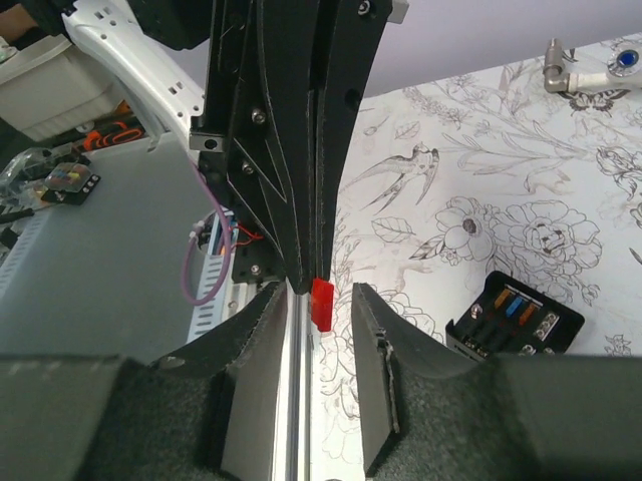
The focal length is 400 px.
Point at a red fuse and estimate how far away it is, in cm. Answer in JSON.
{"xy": [322, 288], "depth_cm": 15.5}
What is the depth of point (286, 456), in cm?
36.0
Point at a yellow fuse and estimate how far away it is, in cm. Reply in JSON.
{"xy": [505, 295], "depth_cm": 36.7}
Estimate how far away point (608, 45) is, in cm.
61.0
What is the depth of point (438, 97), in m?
0.64
